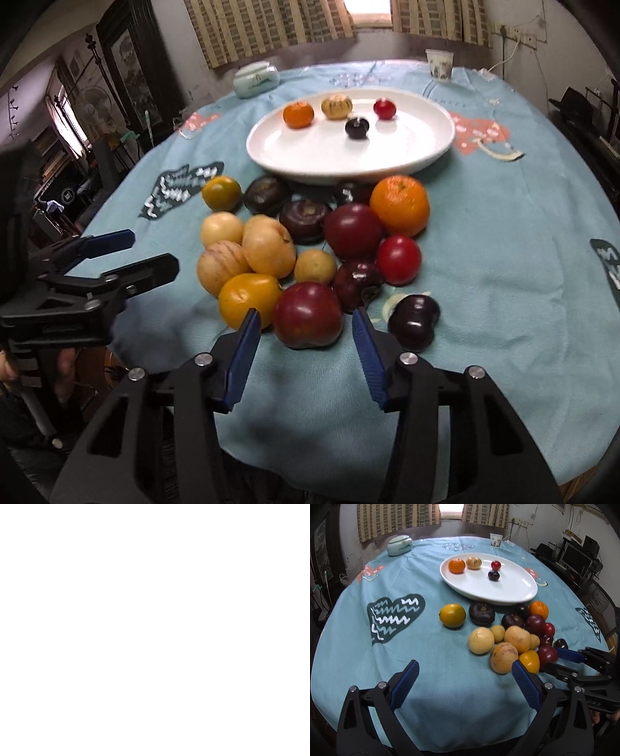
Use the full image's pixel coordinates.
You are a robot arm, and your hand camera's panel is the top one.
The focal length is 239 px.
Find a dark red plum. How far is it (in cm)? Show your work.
Position in the image: (307, 314)
Edge pixels: (273, 317), (342, 313)
Span in pixels = √((342 − 273)² + (317 − 313)²) = 69 px
Real span ≈ 3.8 cm
Distance from the camera = focal length × real span ÷ span in pixels = 239 × 3.8 ÷ 69 = 13.2 cm
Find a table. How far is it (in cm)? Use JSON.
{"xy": [504, 241], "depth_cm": 14.4}
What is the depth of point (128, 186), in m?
0.379
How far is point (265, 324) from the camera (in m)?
0.140
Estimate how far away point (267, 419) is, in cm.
11.1
